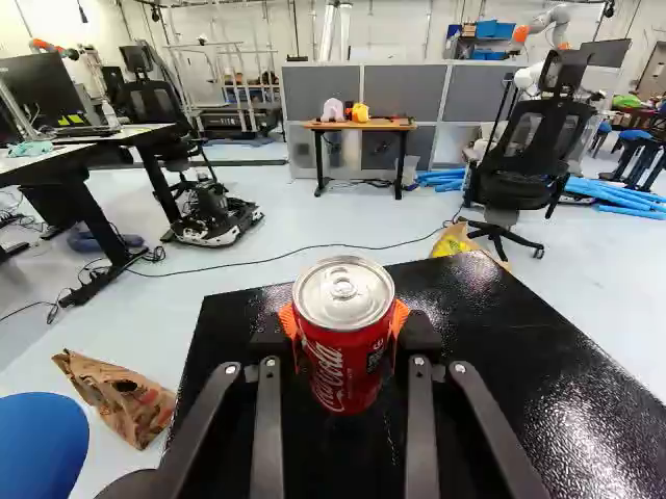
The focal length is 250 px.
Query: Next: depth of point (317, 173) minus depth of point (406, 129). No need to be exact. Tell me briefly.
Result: It's 0.5 meters farther away.
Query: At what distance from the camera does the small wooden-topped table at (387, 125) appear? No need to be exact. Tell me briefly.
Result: 2.3 meters, roughly.
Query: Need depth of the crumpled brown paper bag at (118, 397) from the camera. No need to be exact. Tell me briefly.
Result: Approximately 0.8 meters.
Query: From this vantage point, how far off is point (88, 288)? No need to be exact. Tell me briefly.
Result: 1.5 meters, roughly.
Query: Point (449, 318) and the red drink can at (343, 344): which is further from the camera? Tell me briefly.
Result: Probably point (449, 318).
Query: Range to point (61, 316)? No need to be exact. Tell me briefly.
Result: About 1.4 meters from the camera.
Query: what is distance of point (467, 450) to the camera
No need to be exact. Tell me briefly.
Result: About 0.1 meters.
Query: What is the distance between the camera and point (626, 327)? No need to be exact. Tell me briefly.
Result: Looks like 1.3 meters.
